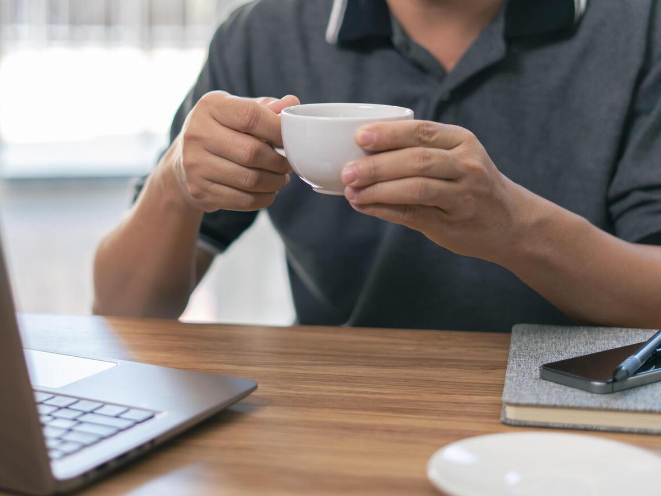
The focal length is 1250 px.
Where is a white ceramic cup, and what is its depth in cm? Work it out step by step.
Pixel: (329, 138)
Endpoints: (289, 161), (409, 109)
Size in the image = √((409 − 289)² + (161 − 109)²) = 131 px
True size ≈ 9.0 cm
Distance from the camera = focal length × true size / size in the image = 1250 × 9.0 / 131 = 85.9 cm
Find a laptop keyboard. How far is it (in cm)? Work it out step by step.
Pixel: (81, 421)
Endpoints: (41, 422), (155, 414)
Size in the image = √((155 − 41)² + (422 − 414)²) = 114 px
True size ≈ 7.1 cm
Distance from the camera = focal length × true size / size in the image = 1250 × 7.1 / 114 = 77.9 cm
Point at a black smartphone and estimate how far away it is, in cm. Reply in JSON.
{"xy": [609, 359], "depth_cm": 86.0}
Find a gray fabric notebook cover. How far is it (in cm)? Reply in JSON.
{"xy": [631, 399], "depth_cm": 81.1}
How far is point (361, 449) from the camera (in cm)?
77.2
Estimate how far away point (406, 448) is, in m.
0.77
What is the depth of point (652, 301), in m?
1.04
